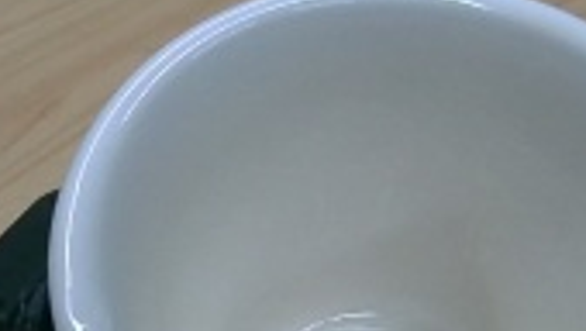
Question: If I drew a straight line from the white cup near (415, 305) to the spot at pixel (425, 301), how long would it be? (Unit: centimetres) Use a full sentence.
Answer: In the real scene, the white cup near (415, 305) and the spot at pixel (425, 301) are separated by 0.2 cm, point to point.

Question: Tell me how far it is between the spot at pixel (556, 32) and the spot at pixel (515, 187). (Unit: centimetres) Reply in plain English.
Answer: Straight-line distance, the spot at pixel (556, 32) to the spot at pixel (515, 187): 2.2 cm.

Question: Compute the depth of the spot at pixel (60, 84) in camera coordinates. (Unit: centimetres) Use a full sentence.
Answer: The z-distance from the camera to the spot at pixel (60, 84) is 32.5 cm.

